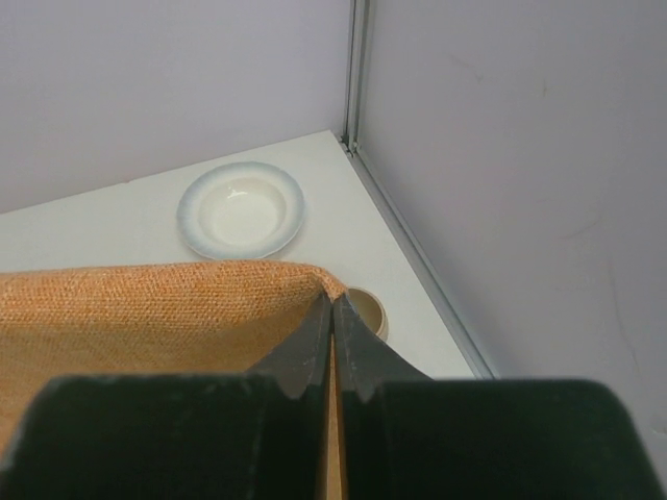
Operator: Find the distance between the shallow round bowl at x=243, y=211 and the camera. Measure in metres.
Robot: around 0.694 m
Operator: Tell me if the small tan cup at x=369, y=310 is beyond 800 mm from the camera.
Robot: nope
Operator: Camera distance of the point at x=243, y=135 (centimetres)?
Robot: around 75.7 cm
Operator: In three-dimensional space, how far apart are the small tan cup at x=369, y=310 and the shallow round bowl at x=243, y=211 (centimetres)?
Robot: around 29.2 cm
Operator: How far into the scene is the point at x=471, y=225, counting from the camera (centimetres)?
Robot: around 56.2 cm
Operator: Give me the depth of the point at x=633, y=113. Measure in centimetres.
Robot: around 31.6 cm
